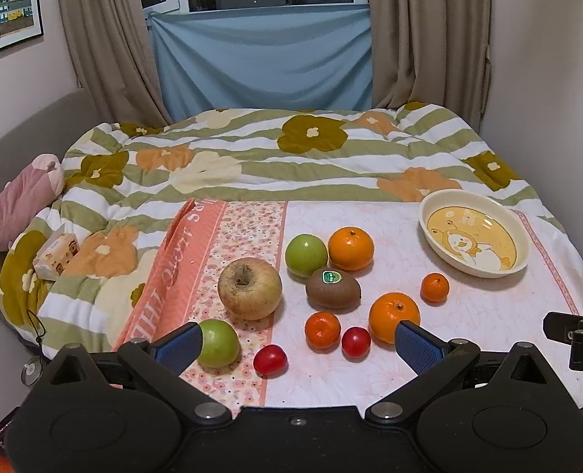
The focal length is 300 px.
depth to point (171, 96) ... 147.5 cm.
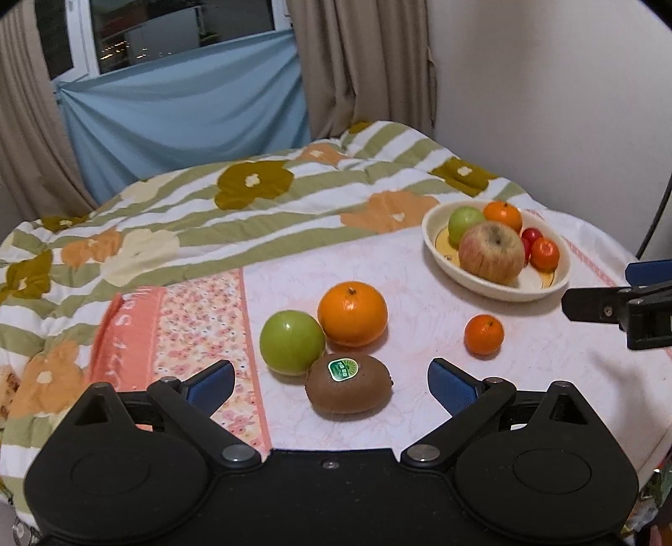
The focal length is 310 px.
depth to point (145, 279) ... 68.4 cm.
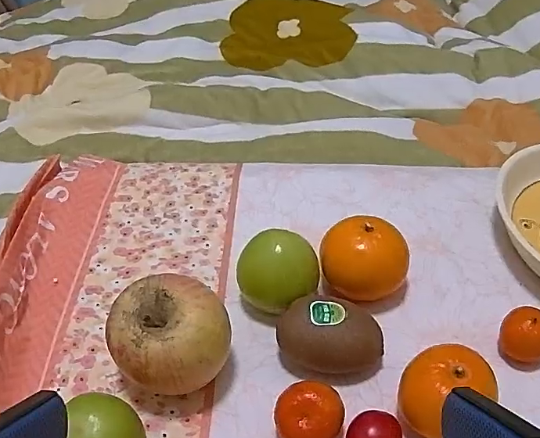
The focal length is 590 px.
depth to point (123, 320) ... 31.8 cm.
